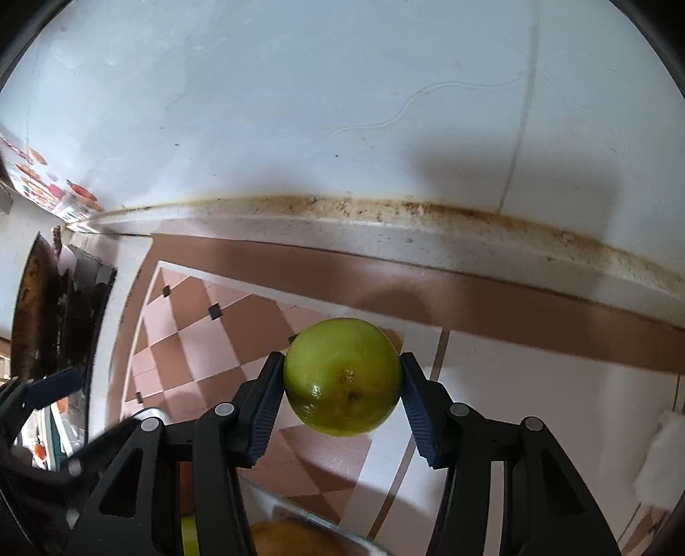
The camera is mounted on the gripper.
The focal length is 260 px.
Is the camera closer to the point at (477, 377) than to the point at (328, 297)? yes
Report the depth value at the point at (268, 420). 8.4cm
Which one is more in the foreground, the point at (281, 170) or the point at (530, 110)? the point at (530, 110)
Distance of the point at (347, 125) relative to the point at (328, 297)? 10.4cm
What's the 3D distance the point at (438, 147) to the point at (530, 110)? 3.6cm
Let me know the depth of the point at (438, 147). 7.7cm
Q: distance between the point at (477, 377) and the point at (268, 420)? 10.4cm
